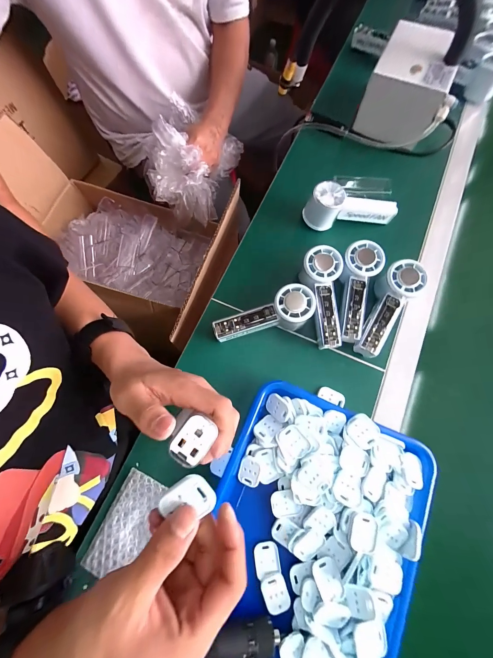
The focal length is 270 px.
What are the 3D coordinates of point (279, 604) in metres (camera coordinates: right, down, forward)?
(0.039, 0.329, 0.317)

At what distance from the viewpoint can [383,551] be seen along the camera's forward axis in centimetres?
31.5

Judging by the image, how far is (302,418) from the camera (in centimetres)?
35.3

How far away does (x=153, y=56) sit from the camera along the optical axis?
621 mm

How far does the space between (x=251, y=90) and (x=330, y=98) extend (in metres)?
0.36

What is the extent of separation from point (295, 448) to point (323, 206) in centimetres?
36.7

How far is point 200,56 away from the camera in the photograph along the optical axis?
606 mm

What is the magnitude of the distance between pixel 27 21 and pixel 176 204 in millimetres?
480

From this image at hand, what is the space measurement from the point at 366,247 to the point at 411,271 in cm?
7.2

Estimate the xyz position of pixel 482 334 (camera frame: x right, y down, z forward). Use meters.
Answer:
(1.774, 0.040, 1.990)

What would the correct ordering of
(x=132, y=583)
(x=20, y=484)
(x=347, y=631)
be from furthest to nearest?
1. (x=347, y=631)
2. (x=20, y=484)
3. (x=132, y=583)

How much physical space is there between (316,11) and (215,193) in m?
0.35

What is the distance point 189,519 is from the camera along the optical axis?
0.18 meters

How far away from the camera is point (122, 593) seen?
0.16 m

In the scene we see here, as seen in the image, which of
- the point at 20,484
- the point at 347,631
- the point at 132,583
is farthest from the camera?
the point at 347,631

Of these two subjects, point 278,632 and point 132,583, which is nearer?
point 132,583

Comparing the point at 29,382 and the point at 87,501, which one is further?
the point at 87,501

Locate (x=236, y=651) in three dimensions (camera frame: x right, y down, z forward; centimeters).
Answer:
(-1.0, 34.0, 28.0)

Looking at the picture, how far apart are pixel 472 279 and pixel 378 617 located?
2.39 metres

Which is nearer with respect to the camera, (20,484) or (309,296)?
(20,484)

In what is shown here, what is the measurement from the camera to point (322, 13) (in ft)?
1.47

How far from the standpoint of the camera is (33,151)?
24.10 inches

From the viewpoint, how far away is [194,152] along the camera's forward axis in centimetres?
54.4
